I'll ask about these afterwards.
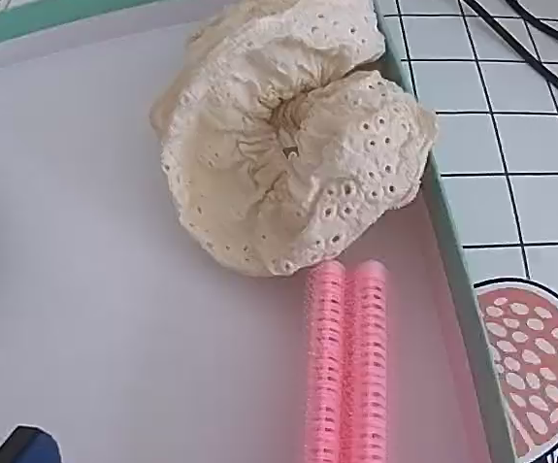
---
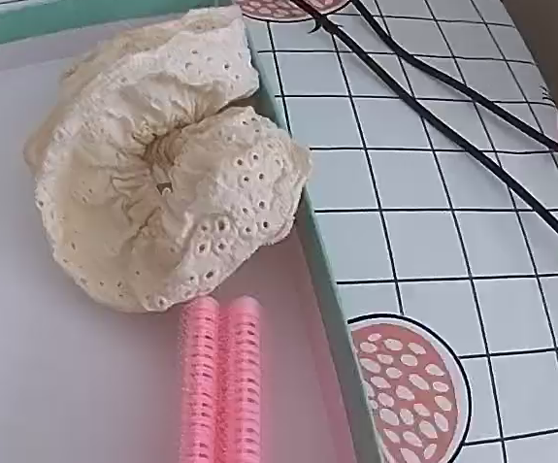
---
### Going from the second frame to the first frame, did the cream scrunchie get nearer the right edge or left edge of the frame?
right edge

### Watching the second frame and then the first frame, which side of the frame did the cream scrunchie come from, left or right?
left

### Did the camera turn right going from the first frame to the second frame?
yes

